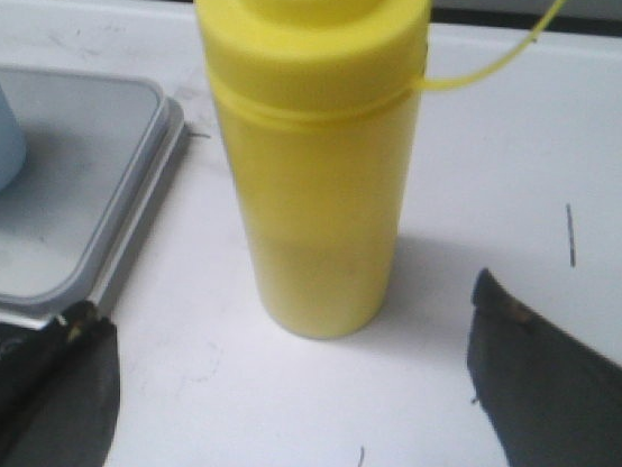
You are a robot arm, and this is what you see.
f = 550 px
How far forward along the approach axis does the bottle near 312,16 sit relative to the gripper's fingertips (metres)? Leave out the unit.
0.034
Is the gripper's aim off the bottle near 312,16 by no more than 0.05 m? True or false?
False.
